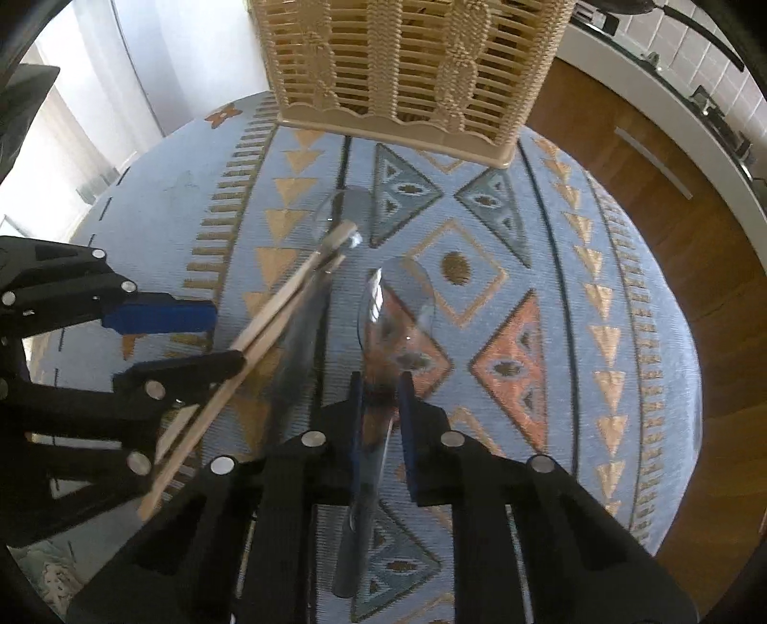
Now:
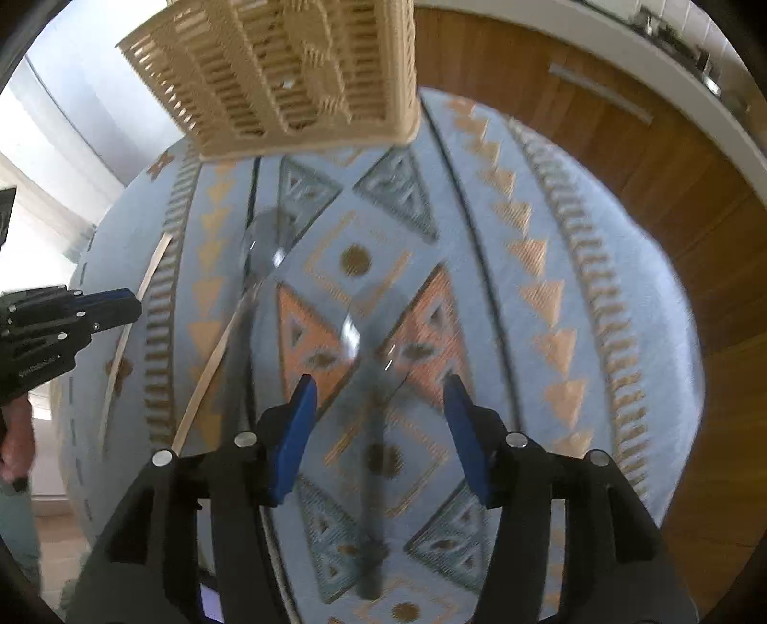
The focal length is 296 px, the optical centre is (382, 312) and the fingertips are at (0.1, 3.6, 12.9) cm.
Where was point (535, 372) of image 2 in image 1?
[593, 403]
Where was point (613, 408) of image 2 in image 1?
[642, 444]
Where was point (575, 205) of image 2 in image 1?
[633, 262]
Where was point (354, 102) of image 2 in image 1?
[470, 113]
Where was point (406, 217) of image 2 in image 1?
[504, 238]
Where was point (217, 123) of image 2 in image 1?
[318, 86]
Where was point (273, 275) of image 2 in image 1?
[361, 260]
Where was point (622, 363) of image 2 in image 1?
[652, 406]
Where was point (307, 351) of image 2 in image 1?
[396, 350]
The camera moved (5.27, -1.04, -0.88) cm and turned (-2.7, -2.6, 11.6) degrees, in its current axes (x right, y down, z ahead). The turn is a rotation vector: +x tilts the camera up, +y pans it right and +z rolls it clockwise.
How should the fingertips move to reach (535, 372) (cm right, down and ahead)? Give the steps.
In image 1: (593, 403)
Lens distortion: too large to triangulate
Estimated depth ≈ 13.1 cm
Right of the camera ≈ 7.7 cm
Down from the camera ≈ 3.0 cm
Offset = (right, down, depth) − fingertips = (7.7, 3.0, 13.1) − (0.1, 3.6, 12.9) = (7.6, -0.6, 0.2) cm
Between the fingers? no
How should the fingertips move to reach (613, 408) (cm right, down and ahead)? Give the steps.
In image 1: (642, 444)
Lens distortion: too large to triangulate
Estimated depth ≈ 11.9 cm
Right of the camera ≈ 12.7 cm
Down from the camera ≈ 5.3 cm
Offset = (right, down, depth) − fingertips = (12.7, 5.3, 11.9) − (0.1, 3.6, 12.9) = (12.6, 1.7, -1.0) cm
Between the fingers? no
